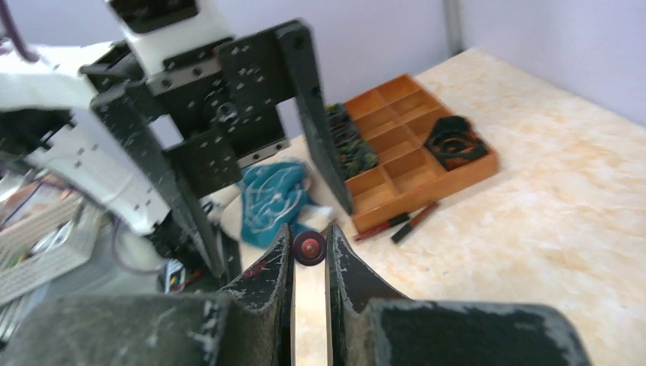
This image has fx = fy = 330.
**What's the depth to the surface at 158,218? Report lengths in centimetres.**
54.5 centimetres

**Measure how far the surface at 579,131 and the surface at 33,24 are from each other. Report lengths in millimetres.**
999 millimetres

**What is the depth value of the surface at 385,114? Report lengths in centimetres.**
71.6 centimetres

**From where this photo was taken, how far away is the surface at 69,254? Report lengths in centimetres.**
78.8 centimetres

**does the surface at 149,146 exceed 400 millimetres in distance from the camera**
No

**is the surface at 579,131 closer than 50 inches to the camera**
Yes

